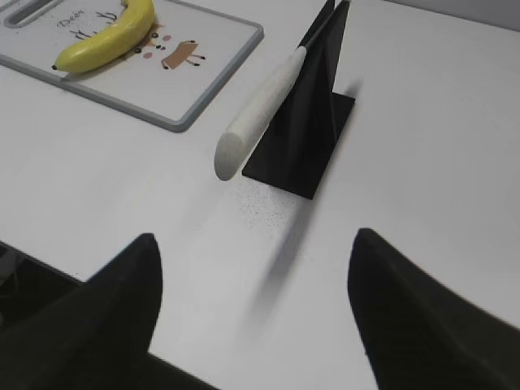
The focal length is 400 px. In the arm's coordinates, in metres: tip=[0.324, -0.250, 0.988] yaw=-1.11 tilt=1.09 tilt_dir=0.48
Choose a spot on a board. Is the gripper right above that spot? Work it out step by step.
Board: pixel (211, 81)
Where the gripper would land: below the image
Gap right in the image: about -0.057 m
Gap up in the image: about 0.346 m
Image right, in the arm's axes = (cos(yaw), sin(yaw)) = (cos(-1.11), sin(-1.11)) = (0.445, -0.896)
Image up, in the arm's axes = (-sin(yaw), cos(yaw)) = (0.896, 0.445)
Move = gap right * image right + gap up * image up = -0.057 * (0.445, -0.896) + 0.346 * (0.896, 0.445) = (0.285, 0.205) m
Target = tip + move = (0.324, -0.250) + (0.285, 0.205) = (0.609, -0.045) m
Length of the move = sqrt(0.285^2 + 0.205^2) = 0.351 m
Lined up (within 0.02 m)? 0.351 >= 0.02, so no
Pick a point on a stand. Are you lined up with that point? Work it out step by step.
Stand: pixel (304, 122)
Where the gripper would land: below the image
Gap right in the image: about 0.044 m
Gap up in the image: about 0.218 m
Image right, in the arm's axes = (cos(yaw), sin(yaw)) = (cos(-1.11), sin(-1.11)) = (0.445, -0.896)
Image up, in the arm's axes = (-sin(yaw), cos(yaw)) = (0.896, 0.445)
Move = gap right * image right + gap up * image up = 0.044 * (0.445, -0.896) + 0.218 * (0.896, 0.445) = (0.215, 0.058) m
Target = tip + move = (0.324, -0.250) + (0.215, 0.058) = (0.539, -0.192) m
Length of the move = sqrt(0.215^2 + 0.058^2) = 0.223 m
Lined up (within 0.02 m)? 0.223 >= 0.02, so no
